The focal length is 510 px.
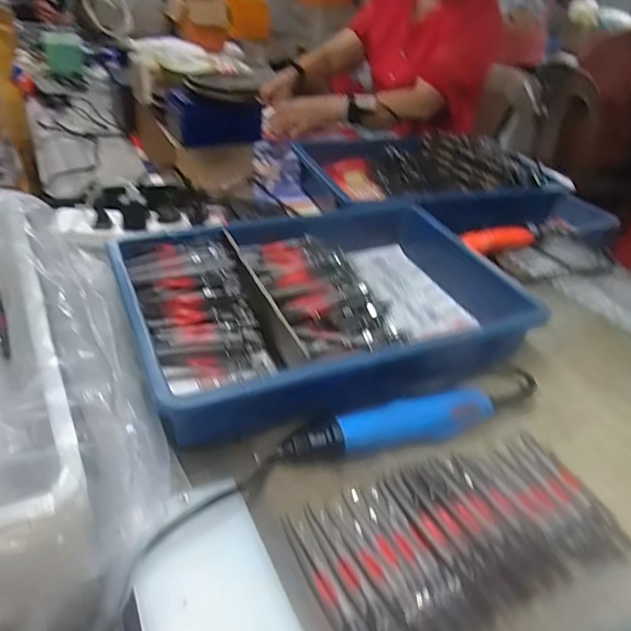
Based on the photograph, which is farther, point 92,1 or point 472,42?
point 92,1

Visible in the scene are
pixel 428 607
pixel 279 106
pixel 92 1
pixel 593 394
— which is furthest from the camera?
pixel 92 1

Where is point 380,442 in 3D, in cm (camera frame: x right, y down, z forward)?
(6.0, 11.6, 46.4)

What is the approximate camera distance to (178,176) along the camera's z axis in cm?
74.2

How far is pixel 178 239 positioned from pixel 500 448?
424 millimetres

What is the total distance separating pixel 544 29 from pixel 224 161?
5.373ft

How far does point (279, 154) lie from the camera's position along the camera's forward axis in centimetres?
108.8

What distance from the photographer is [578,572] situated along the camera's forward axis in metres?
0.38

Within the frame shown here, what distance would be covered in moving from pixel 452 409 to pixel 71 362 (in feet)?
1.09

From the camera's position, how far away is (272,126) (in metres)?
1.21

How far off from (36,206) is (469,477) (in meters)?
0.56

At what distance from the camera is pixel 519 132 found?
1.91 m

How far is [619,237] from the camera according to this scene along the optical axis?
192.4 centimetres

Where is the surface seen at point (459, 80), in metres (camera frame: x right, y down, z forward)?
(0.378, -0.619, 1.334)

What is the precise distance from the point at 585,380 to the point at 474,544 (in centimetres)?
30.5

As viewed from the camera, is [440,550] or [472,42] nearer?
[440,550]

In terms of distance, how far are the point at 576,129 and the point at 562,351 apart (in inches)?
62.02

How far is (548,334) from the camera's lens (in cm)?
66.1

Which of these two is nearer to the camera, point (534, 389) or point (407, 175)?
point (534, 389)

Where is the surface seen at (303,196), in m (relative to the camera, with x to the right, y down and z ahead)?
(-0.022, -0.215, 0.916)

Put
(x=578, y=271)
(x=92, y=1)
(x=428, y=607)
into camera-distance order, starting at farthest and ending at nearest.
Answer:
1. (x=92, y=1)
2. (x=578, y=271)
3. (x=428, y=607)

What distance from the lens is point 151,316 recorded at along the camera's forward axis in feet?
1.77

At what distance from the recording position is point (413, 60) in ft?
4.29
